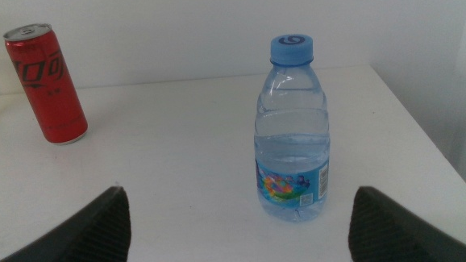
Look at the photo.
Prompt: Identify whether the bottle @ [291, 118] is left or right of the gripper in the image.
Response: Right.

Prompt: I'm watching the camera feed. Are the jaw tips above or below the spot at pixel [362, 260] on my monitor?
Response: Above.

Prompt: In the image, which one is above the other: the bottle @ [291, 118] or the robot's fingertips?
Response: The bottle @ [291, 118].

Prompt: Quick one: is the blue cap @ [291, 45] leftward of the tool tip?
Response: No.

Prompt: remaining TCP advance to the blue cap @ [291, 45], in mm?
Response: 154 mm.

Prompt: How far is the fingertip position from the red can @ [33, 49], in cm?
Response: 39.2 cm.

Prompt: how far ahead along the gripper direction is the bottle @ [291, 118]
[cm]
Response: 16.3 cm.

